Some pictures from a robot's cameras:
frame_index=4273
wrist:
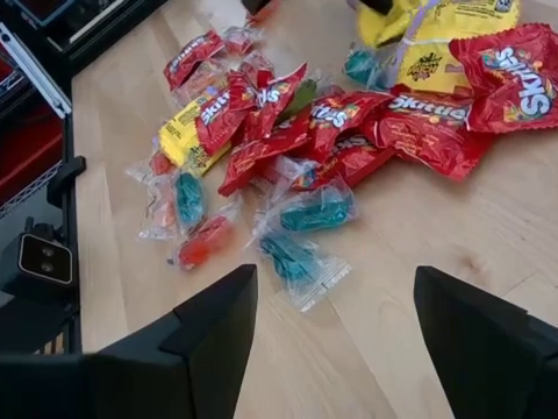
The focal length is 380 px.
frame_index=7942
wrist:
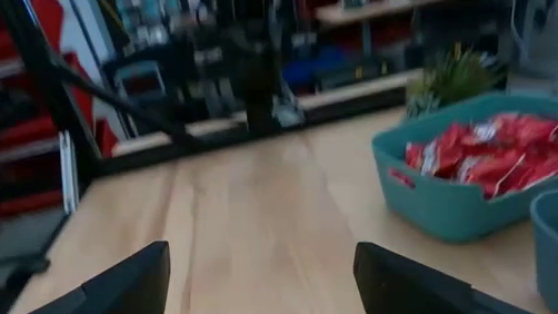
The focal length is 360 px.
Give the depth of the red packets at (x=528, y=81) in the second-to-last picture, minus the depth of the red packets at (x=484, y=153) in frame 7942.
-0.135 m
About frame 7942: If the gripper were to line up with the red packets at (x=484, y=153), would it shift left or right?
right
